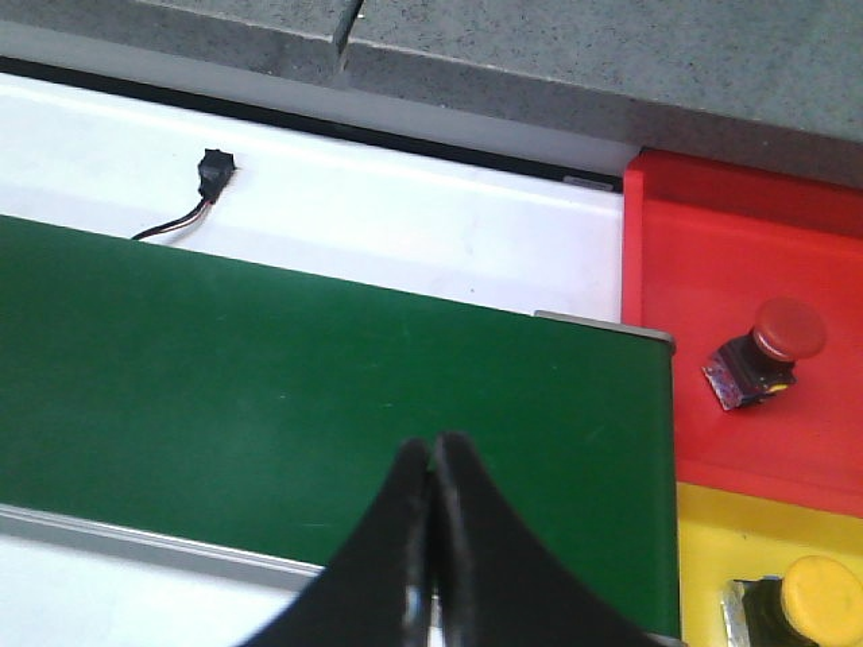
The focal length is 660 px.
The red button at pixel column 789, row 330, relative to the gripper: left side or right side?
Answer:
right
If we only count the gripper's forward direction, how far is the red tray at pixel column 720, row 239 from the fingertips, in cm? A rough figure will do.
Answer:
39
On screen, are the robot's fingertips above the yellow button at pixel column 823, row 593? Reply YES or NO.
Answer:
YES
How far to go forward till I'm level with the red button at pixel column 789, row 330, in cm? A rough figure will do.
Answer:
24
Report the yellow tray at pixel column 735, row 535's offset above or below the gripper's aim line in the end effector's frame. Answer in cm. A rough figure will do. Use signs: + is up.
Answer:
-18
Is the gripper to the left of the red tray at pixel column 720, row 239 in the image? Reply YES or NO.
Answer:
YES
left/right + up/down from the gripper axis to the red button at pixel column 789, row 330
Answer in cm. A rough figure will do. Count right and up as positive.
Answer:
(19, -7)
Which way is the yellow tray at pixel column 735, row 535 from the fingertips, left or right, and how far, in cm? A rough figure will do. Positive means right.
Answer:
17
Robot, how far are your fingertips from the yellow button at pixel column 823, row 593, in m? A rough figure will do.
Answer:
0.26
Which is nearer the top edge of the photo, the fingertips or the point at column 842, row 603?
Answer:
the fingertips
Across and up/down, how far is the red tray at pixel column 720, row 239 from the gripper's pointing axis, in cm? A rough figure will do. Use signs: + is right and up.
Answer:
(21, -6)
